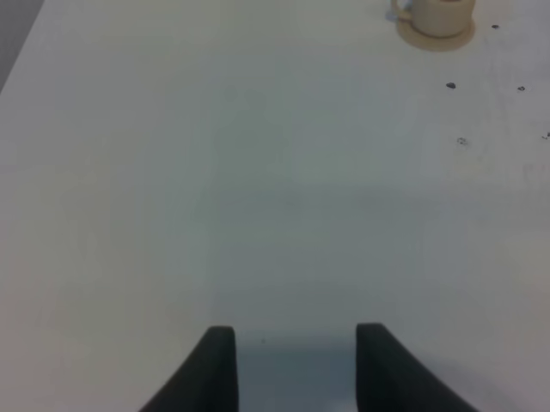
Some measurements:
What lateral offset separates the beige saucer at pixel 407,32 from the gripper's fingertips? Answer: Right 12.0cm
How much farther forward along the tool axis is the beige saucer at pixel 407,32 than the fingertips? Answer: 42.2cm
